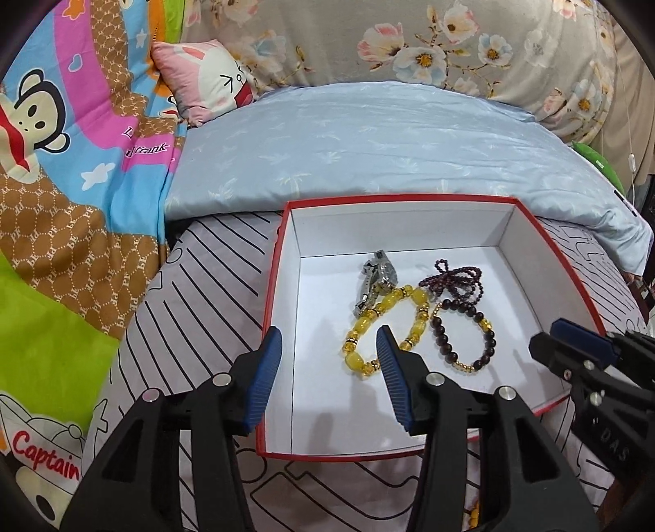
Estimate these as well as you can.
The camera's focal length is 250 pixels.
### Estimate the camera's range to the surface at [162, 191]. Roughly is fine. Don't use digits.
Twenty-nine centimetres

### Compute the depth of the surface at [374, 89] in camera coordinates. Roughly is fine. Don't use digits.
Seventy-three centimetres

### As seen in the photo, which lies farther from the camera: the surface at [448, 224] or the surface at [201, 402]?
The surface at [448, 224]

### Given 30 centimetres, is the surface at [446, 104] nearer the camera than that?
No

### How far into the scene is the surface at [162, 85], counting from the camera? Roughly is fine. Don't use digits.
Forty-eight centimetres

